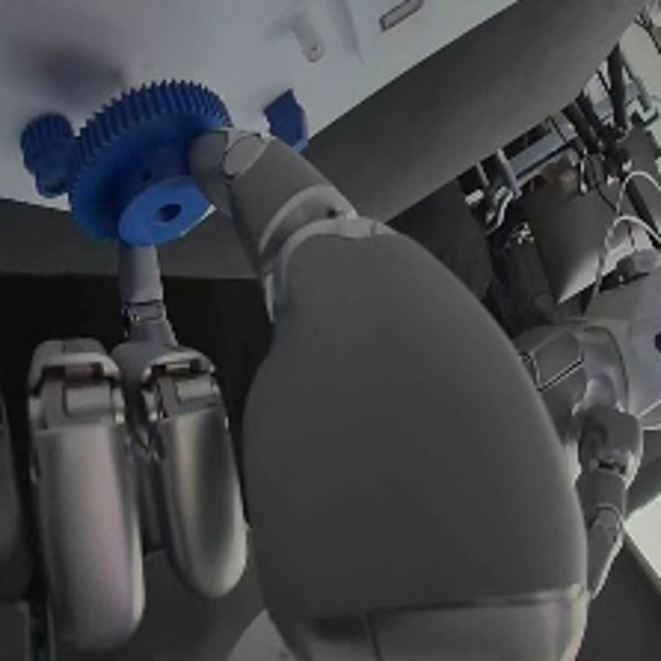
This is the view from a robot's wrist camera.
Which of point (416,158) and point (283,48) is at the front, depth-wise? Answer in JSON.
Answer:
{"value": "point (283,48)"}
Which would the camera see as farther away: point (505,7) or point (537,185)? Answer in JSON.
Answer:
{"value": "point (537,185)"}
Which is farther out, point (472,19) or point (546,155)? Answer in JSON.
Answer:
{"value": "point (546,155)"}
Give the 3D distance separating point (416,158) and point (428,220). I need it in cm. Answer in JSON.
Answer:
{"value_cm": 86.2}
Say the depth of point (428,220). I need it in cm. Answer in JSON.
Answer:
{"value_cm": 126.2}
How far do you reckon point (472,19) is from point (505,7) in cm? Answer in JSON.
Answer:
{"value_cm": 2.8}
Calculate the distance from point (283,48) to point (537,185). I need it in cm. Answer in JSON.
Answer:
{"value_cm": 162.0}
